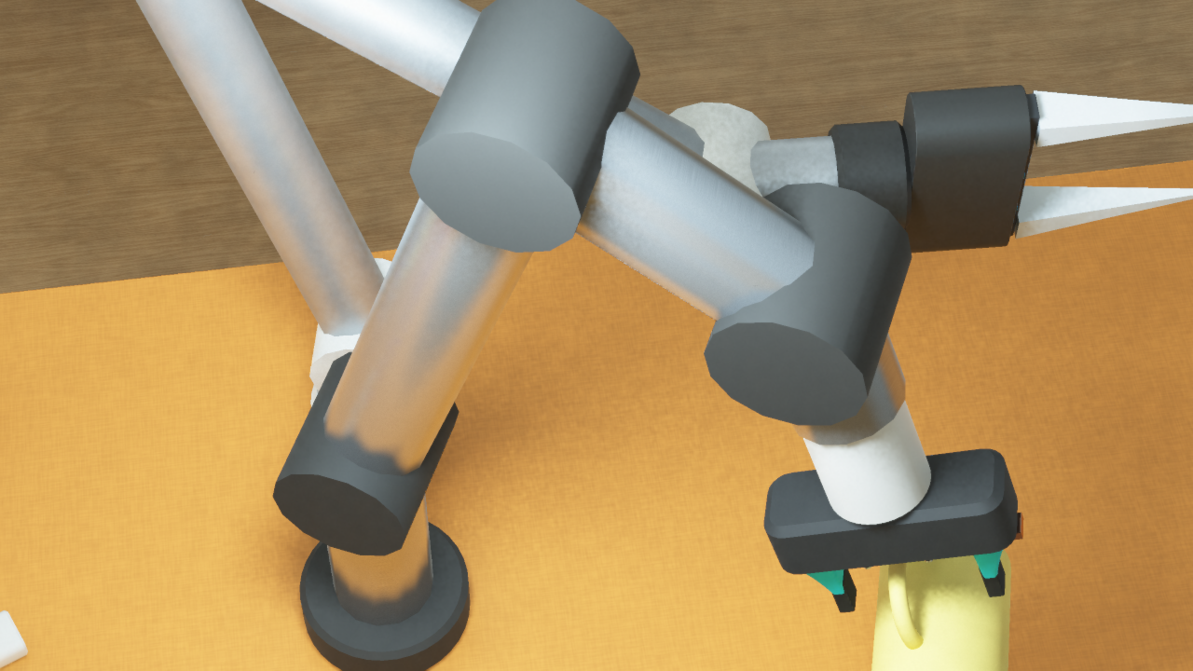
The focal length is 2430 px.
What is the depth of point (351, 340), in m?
1.54
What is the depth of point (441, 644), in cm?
154.8
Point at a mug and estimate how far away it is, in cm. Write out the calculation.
Pixel: (940, 618)
Endpoints: (876, 610), (1009, 610)
Size in pixels = 1009 - 876 = 133 px
Real size ≈ 7.5 cm
Depth = focal length × real size / size in pixels = 2430 × 7.5 / 133 = 137.0 cm
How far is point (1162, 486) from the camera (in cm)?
164.8
